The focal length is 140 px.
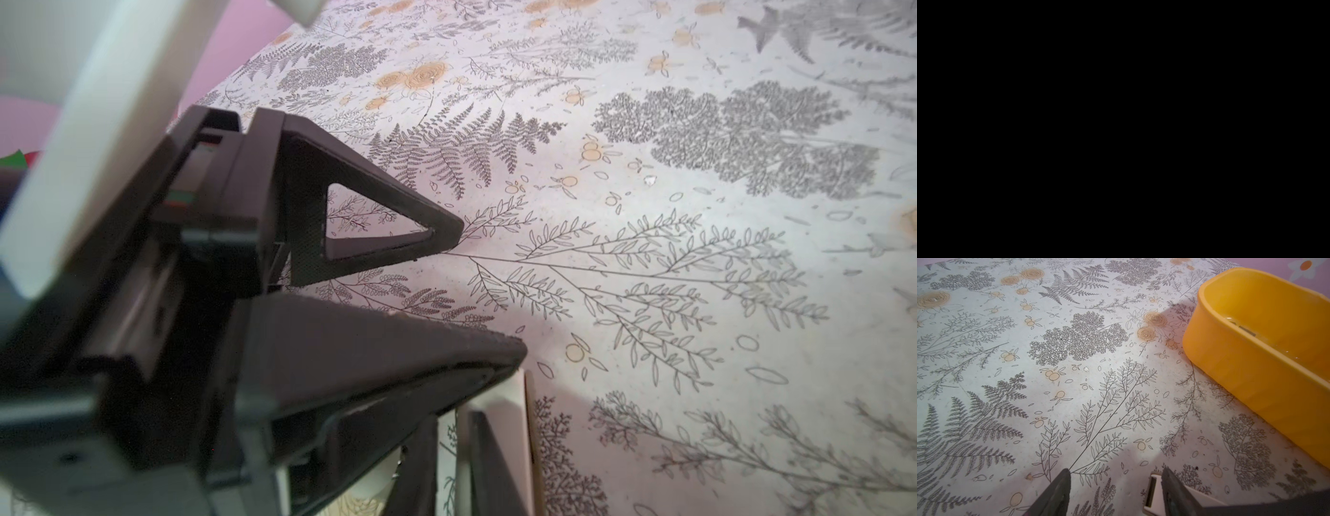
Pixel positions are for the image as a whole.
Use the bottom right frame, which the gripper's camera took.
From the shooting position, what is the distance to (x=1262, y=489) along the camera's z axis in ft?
0.426

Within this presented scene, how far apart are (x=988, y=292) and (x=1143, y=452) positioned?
0.318 meters

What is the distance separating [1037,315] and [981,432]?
16.2 centimetres

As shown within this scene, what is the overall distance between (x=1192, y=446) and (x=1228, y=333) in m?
0.105

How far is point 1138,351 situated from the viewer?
19.7 centimetres

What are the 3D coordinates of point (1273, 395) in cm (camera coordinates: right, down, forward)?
(14.5, 0.2, 13.4)

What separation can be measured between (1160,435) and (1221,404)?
0.290 ft

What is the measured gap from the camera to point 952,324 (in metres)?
0.189

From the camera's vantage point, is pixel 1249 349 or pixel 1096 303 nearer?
pixel 1249 349

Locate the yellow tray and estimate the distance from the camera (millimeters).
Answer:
(1230,364), 149 millimeters

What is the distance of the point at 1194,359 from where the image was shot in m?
0.184

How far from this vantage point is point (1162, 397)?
16.5cm

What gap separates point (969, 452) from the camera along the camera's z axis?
0.122 metres

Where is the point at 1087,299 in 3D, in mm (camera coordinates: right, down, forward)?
(-51, -148, 244)

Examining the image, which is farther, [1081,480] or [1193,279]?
[1193,279]

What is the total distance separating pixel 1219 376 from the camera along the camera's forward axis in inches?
6.61

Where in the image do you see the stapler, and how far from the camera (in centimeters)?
(1152, 490), 11.7 centimeters

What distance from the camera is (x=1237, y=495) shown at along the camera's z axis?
0.413 ft
